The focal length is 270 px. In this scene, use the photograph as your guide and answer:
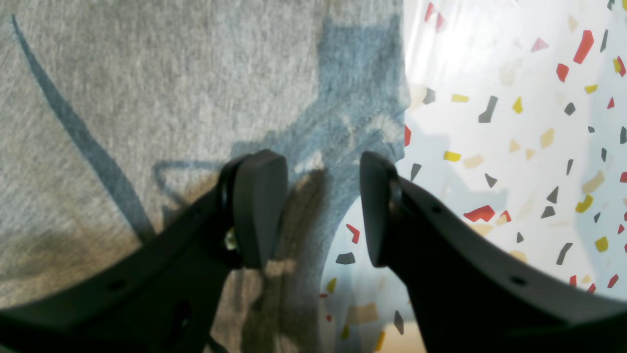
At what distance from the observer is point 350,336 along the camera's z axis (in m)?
0.164

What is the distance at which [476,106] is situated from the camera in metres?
0.144

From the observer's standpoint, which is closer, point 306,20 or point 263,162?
point 263,162

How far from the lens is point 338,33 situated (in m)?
0.130

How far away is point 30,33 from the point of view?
116 mm

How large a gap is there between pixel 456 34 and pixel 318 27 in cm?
7.2

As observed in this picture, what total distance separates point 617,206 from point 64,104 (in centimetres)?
31.5

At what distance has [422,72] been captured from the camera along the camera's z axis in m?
0.138

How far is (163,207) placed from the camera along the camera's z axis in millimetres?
139

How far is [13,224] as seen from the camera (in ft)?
0.428

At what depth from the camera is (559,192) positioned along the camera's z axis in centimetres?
16.0

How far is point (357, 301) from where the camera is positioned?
0.526 ft

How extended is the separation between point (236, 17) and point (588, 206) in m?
0.229

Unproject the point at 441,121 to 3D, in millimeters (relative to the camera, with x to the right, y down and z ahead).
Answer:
(68, -30, 143)

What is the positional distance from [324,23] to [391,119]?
0.057 m

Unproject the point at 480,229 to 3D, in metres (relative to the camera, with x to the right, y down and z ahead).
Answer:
(0.100, 0.032, 0.161)

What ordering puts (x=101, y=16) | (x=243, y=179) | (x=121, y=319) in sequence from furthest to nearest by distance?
(x=101, y=16), (x=243, y=179), (x=121, y=319)

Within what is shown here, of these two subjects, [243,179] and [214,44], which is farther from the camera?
[214,44]

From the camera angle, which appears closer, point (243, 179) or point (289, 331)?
point (243, 179)

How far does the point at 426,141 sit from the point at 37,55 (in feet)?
0.624

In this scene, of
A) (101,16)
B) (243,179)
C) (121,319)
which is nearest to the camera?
(121,319)

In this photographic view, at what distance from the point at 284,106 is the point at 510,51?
0.123 m

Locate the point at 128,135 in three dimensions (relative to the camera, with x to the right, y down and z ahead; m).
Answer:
(-0.090, -0.020, 0.130)
